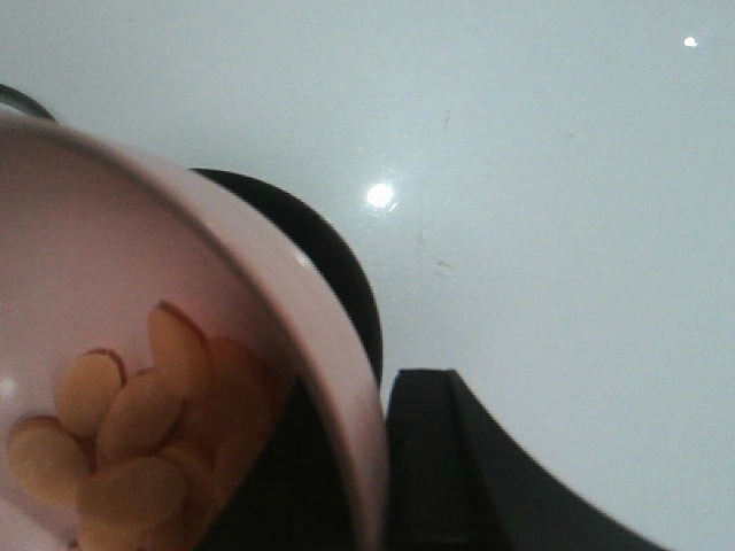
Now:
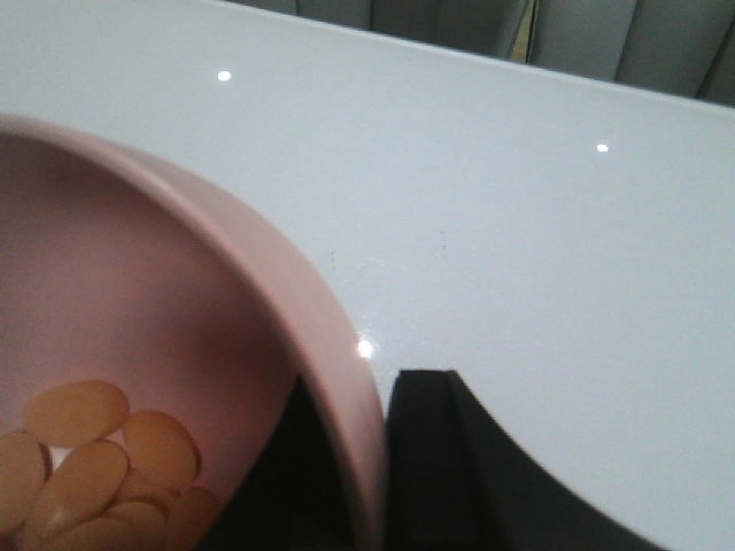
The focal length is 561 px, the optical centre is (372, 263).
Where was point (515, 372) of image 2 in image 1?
[592, 291]
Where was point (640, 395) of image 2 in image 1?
[710, 345]
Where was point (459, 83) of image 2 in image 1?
out of view
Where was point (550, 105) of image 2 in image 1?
out of view
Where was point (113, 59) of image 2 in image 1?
out of view
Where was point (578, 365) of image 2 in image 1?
[657, 300]
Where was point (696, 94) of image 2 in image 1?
out of view
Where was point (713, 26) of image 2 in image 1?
out of view
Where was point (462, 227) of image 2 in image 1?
[573, 119]
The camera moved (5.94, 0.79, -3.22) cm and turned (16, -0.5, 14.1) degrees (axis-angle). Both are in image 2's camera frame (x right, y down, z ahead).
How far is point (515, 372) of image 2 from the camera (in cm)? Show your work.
Match in image 1: (592, 291)
Lens distortion: small
Corrected for the turn = (592, 291) rotated by (-16, 0.5, -14.1) degrees = (627, 394)
Parallax in x = 627 - 515 = 112 px
Pixels from centre = 627 - 372 = 255 px
Depth = (focal length * move right - pixels from centre * move ahead) / parallax = (561 * 5.94 - 255 * (-3.22)) / 112 = (3332.34 - (-821.1)) / 112 = 4153.44 / 112 = 37.1 cm
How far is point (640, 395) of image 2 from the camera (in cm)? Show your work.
Match in image 1: (710, 345)
Lens distortion: small
Corrected for the turn = (710, 345) rotated by (-16, 0.5, -14.1) degrees = (768, 420)
Parallax in x = 768 - 640 = 128 px
Pixels from centre = 768 - 372 = 396 px
Depth = (focal length * move right - pixels from centre * move ahead) / parallax = (561 * 5.94 - 396 * (-3.22)) / 128 = (3332.34 - (-1275.12)) / 128 = 4607.46 / 128 = 36.0 cm
